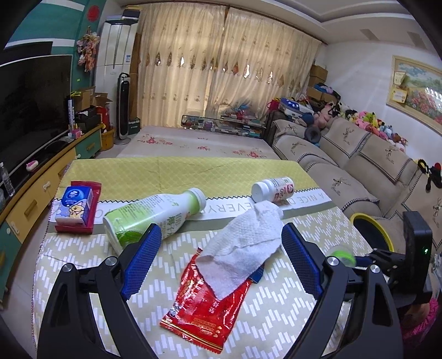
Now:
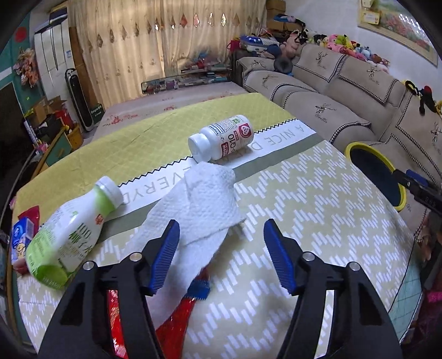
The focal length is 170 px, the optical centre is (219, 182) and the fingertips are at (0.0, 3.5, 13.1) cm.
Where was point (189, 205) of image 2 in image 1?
[260, 223]
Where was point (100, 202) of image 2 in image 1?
[192, 205]
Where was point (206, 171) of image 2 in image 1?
[270, 206]
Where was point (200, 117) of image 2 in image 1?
[256, 170]
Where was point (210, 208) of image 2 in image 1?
[274, 226]
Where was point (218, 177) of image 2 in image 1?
[276, 211]
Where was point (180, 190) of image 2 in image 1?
[252, 213]
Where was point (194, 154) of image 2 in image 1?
[254, 195]
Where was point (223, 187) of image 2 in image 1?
[279, 218]
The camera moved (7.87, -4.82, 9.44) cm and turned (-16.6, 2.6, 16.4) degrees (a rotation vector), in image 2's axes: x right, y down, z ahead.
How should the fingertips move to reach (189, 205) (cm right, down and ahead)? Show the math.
Same point in image 1: (260, 223)
Lens distortion: small
With the camera's turn undone = (260, 223) rotated by (16.6, -2.6, -16.4) degrees = (254, 162)
Shift in x = 254 - 189 = 65 px
Pixels from centre = 254 - 219 = 35 px
Depth = (focal length * move right - pixels from centre * move ahead) / shift = (170 * 7.87 - 35 * 9.44) / 65 = (1337.9 - 330.4) / 65 = 1007.5 / 65 = 15.5 cm
Right of the camera = (x - centre x) * depth / focal length = (189 - 219) * 15.5 / 170 = -2.7 cm
Down from the camera = (y - centre y) * depth / focal length = (205 - 182) * 15.5 / 170 = 2.1 cm
Offset = (right, down, depth) - fingertips = (-2.7, 2.1, 15.5) - (0.0, 3.5, 13.1) = (-2.7, -1.4, 2.4) cm
Would the fingertips close on that exact spot? no
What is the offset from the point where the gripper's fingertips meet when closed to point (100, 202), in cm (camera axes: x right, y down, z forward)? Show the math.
Same point in image 1: (192, 205)
Lens distortion: too large to triangulate
Depth by eye ≈ 14.9 cm
Right of the camera ≈ -12.7 cm
Down from the camera ≈ 2.2 cm
Offset = (right, down, depth) - fingertips = (-12.7, 2.2, 14.9) - (0.0, 3.5, 13.1) = (-12.7, -1.3, 1.8) cm
Would the fingertips close on that exact spot? no
